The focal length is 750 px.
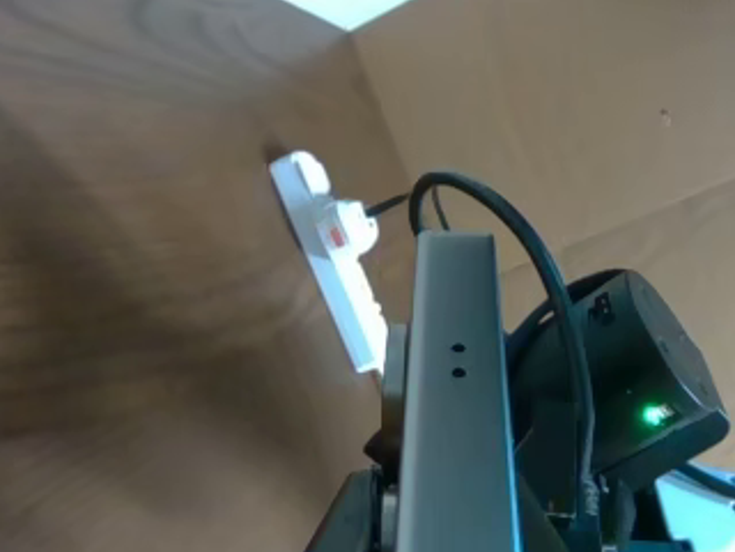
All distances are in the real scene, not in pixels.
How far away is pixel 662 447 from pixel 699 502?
0.07 m

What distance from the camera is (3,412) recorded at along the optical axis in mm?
350

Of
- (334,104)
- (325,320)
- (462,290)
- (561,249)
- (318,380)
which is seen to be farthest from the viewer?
(561,249)

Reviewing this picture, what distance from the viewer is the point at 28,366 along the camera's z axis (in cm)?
37.2

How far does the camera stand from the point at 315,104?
2.867 ft

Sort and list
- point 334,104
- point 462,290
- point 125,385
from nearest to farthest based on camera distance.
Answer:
point 462,290 → point 125,385 → point 334,104

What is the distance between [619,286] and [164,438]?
0.28m

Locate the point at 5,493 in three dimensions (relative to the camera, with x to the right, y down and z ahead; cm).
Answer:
(-15.0, 9.1, 33.7)

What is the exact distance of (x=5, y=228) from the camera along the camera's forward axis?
39.1 centimetres

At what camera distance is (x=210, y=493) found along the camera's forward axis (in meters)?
0.45

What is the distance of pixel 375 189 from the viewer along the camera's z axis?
0.96 meters

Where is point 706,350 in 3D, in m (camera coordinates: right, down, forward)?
(0.458, 0.101, 0.963)

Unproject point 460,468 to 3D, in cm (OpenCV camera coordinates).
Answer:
(1.0, 2.1, 8.2)

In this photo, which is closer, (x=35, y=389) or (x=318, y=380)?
(x=35, y=389)

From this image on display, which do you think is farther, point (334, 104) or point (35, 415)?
point (334, 104)

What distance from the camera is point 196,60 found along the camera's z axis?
648mm

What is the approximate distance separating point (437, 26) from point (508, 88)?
0.14 meters

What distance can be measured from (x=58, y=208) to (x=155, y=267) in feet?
0.24

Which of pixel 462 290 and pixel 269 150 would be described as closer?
pixel 462 290

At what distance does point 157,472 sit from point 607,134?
76.9cm

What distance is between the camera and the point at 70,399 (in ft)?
1.27

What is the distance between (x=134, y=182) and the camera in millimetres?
504

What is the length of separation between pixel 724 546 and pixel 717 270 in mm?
740
